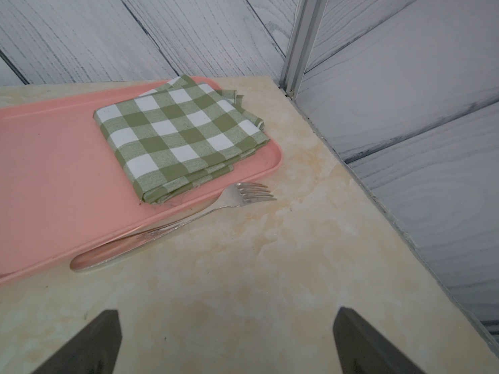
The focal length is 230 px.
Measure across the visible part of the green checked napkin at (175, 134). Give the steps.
Real span ≈ 17.1 cm
Edges: (118, 161), (241, 105)
Apparent span = √((241 − 118)² + (161 − 105)²) = 135 px
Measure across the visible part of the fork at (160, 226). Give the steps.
Real span ≈ 18.5 cm
Edges: (72, 259), (267, 187)
Apparent span = √((267 − 72)² + (259 − 187)²) = 208 px
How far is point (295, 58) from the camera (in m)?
0.417
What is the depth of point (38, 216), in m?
0.197
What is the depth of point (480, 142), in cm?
21.9
